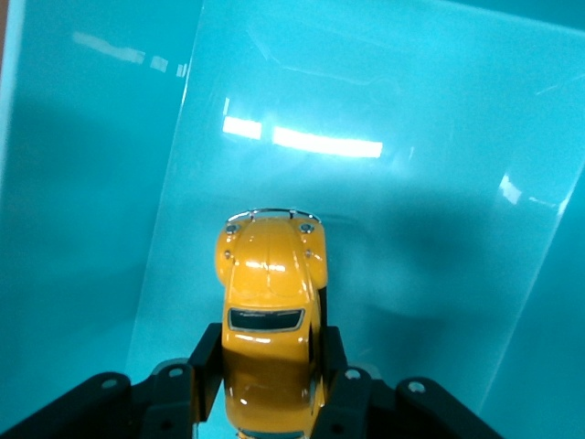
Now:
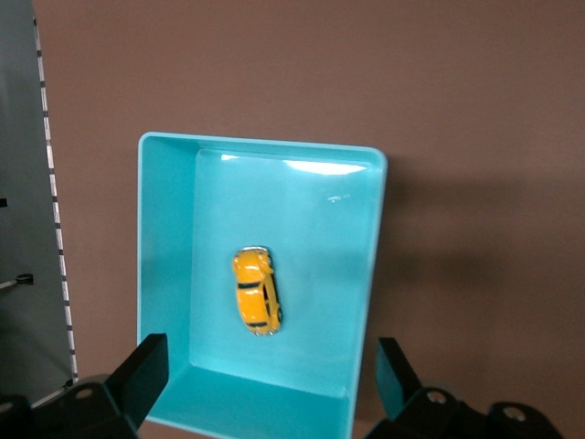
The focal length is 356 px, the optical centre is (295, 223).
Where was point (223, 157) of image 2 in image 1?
out of view
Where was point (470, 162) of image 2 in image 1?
out of view
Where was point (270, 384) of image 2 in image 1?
out of view
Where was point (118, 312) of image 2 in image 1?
out of view
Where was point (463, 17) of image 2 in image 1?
out of view
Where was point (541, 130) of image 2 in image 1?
out of view
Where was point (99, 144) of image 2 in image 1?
out of view
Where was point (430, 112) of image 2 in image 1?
out of view
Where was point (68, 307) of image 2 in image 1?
out of view
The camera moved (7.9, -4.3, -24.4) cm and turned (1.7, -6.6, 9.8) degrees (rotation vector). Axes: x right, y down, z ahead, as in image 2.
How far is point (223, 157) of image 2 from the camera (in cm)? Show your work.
In image 1: out of view, so can't triangulate
Estimated depth ≈ 44.5 cm
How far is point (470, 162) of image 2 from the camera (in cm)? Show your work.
In image 1: out of view, so can't triangulate
Estimated depth ≈ 38.1 cm
